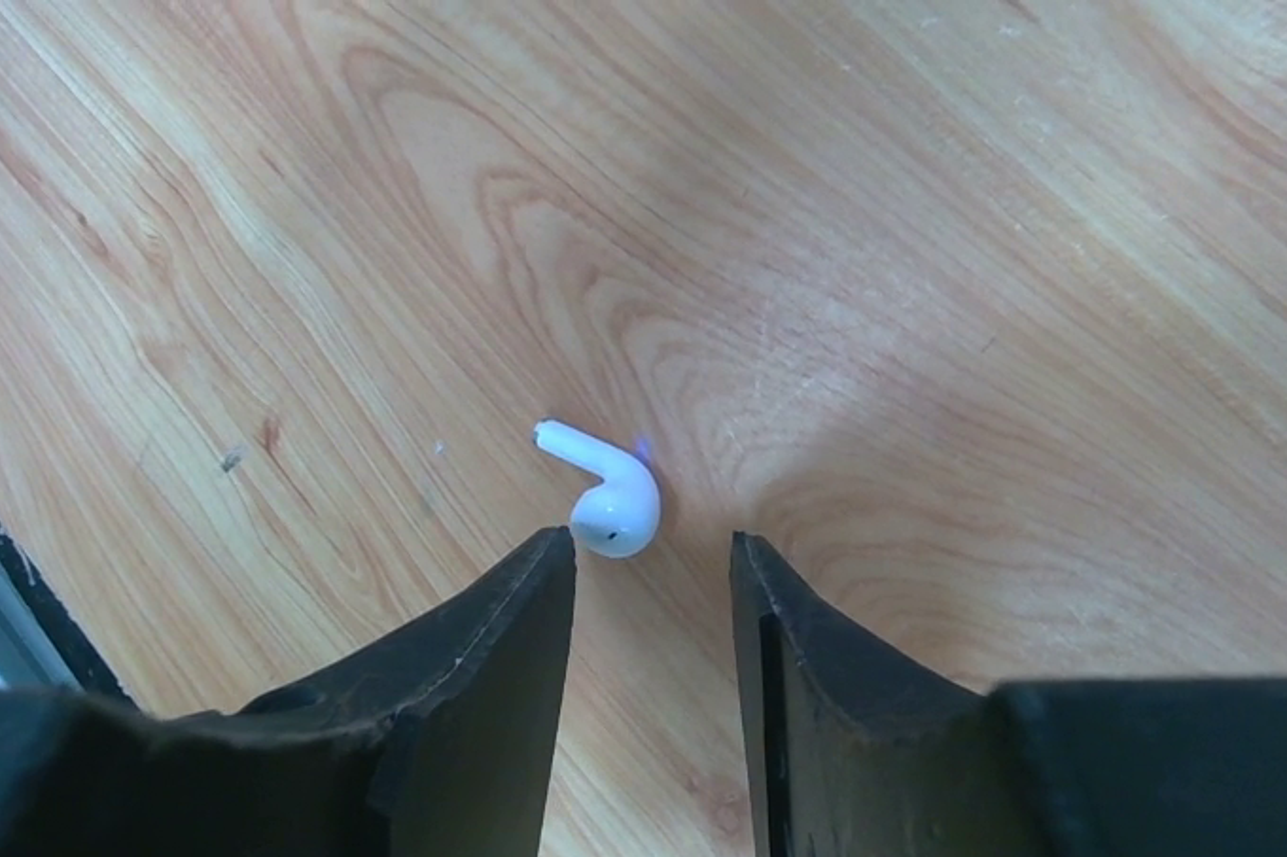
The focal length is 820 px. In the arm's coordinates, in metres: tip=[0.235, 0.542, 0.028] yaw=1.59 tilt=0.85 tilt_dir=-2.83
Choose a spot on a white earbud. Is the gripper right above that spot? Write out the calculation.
White earbud: pixel (612, 515)
Where the gripper would land: (668, 539)
Error right in the image ≈ -0.009 m
Error up in the image ≈ 0.005 m
Image right, in the arm's axes = (cos(yaw), sin(yaw)) = (cos(1.59), sin(1.59)) = (-0.019, 1.000)
Image up, in the arm's axes = (-sin(yaw), cos(yaw)) = (-1.000, -0.019)
Move = error right × image right + error up × image up = -0.009 × (-0.019, 1.000) + 0.005 × (-1.000, -0.019) = (-0.005, -0.009) m
New position = tip + move = (0.235, 0.542) + (-0.005, -0.009) = (0.230, 0.533) m
Length of the move = √((-0.005)² + (-0.009)²) = 0.010 m
Lined up (within 0.02 m)? 0.010 < 0.02, so yes
